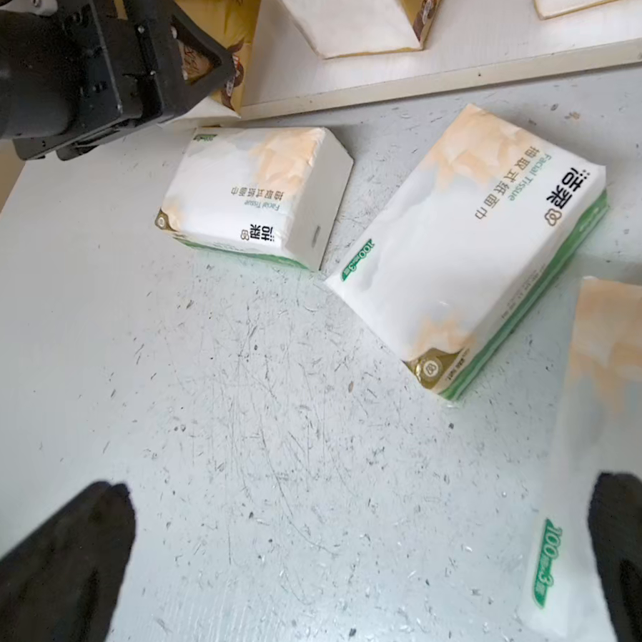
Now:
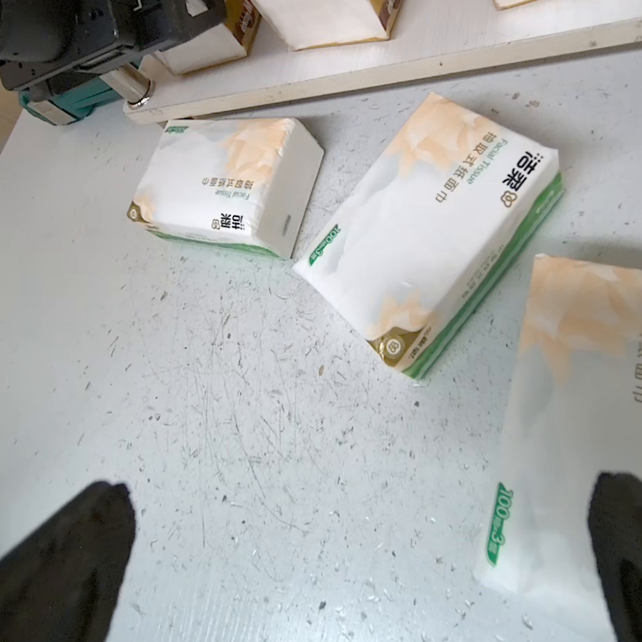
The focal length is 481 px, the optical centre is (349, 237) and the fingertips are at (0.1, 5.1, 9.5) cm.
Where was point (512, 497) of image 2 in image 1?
[561, 536]
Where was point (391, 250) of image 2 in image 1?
[428, 268]
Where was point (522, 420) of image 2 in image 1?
[572, 453]
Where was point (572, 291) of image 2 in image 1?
[624, 318]
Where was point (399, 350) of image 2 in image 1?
[437, 372]
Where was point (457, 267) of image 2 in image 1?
[497, 288]
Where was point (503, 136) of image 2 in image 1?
[546, 150]
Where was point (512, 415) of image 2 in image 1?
[560, 447]
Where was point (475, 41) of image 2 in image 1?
[516, 51]
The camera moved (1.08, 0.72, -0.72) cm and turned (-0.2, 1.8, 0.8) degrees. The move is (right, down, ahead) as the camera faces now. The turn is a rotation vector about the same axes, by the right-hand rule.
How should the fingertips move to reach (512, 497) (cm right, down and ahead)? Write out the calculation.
Match in image 1: (561, 536)
Lens distortion: small
Corrected for the turn = (561, 536) rotated by (0.2, -1.8, -0.8) degrees = (547, 527)
Parallax in x = 547 - 512 = 35 px
Pixels from centre = 547 - 349 = 198 px
Depth = (focal length · move right - pixels from centre · move ahead) / parallax = (481 · 1.08 - 198 · (-0.72)) / 35 = (519.48 - (-142.56)) / 35 = 662.04 / 35 = 18.9 cm
Right of the camera ≈ 6.4 cm
Down from the camera ≈ 9.6 cm
Offset = (right, down, depth) - fingertips = (6.4, 9.6, 18.9) - (0.1, 5.1, 9.5) = (6.3, 4.5, 9.4) cm
If I closed now, would that point be between the fingertips? no
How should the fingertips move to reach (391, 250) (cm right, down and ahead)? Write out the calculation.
Match in image 1: (428, 268)
Lens distortion: small
Corrected for the turn = (428, 268) rotated by (0.2, -1.8, -0.8) degrees = (413, 265)
Parallax in x = 413 - 391 = 22 px
Pixels from centre = 413 - 349 = 64 px
Depth = (focal length · move right - pixels from centre · move ahead) / parallax = (481 · 1.08 - 64 · (-0.72)) / 22 = (519.48 - (-46.08)) / 22 = 565.56 / 22 = 25.7 cm
Right of the camera = (x - centre x) · depth / focal length = (391 - 349) · 25.7 / 481 = 2.2 cm
Down from the camera = (y - centre y) · depth / focal length = (250 - 237) · 25.7 / 481 = 0.7 cm
Offset = (right, down, depth) - fingertips = (2.2, 0.7, 25.7) - (0.1, 5.1, 9.5) = (2.1, -4.4, 16.2) cm
If I closed now, would that point be between the fingertips? no
